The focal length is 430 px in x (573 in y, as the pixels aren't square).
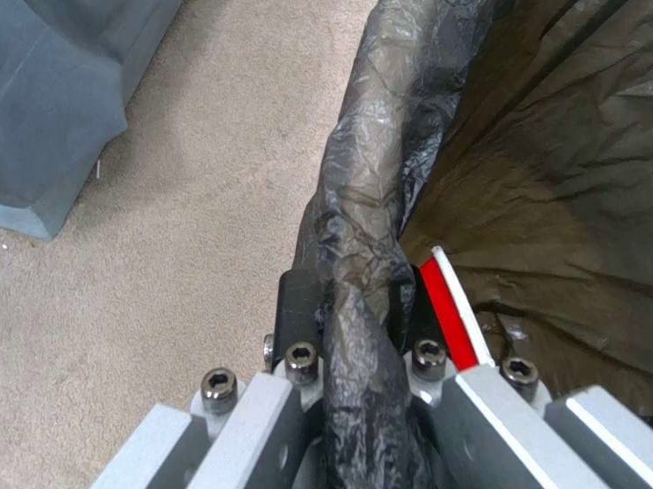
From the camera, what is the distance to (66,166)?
17.03 inches

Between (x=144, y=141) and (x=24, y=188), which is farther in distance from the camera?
(x=144, y=141)

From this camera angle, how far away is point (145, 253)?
0.547 meters

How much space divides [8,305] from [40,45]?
0.901 ft

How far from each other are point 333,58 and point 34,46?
0.445 m

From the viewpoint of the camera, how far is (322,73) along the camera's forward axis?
27.02 inches

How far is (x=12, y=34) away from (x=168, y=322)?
0.273 meters

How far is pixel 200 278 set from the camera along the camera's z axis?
538mm

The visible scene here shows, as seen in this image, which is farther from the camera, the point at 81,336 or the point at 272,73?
the point at 272,73

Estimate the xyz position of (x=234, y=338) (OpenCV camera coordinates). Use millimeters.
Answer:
(-109, 83, 509)

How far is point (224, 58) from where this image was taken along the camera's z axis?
2.261 feet

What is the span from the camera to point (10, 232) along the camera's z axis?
1.799ft

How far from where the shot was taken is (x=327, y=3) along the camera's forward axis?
75.5 centimetres

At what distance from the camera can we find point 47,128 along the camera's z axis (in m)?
0.395

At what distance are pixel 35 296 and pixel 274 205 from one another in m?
0.307

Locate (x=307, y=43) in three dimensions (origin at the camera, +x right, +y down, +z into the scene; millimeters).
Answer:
(-33, -251, 712)

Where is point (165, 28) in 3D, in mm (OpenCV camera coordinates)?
(-265, -266, 689)

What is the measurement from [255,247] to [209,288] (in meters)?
0.070

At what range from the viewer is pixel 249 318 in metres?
0.521

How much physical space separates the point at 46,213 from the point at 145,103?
0.647 ft

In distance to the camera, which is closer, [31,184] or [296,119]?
[31,184]
